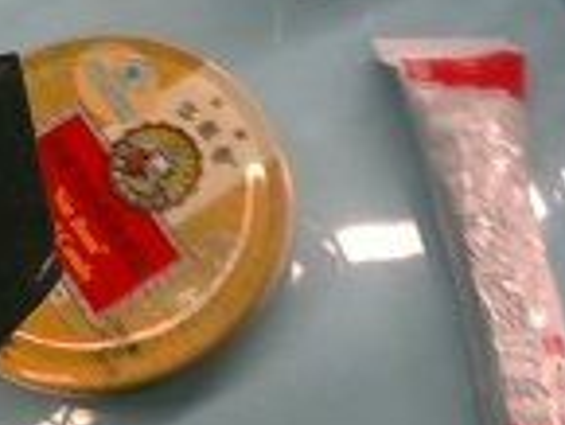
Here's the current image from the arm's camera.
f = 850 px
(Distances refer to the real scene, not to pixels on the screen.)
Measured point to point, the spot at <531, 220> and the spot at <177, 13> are 3.8in apart.
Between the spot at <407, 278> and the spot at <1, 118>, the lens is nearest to the spot at <1, 118>.
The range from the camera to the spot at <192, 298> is 6.2in.
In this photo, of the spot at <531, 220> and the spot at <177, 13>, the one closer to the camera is the spot at <531, 220>.
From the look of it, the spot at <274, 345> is 7.0in from the camera.
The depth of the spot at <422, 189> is 7.4in.
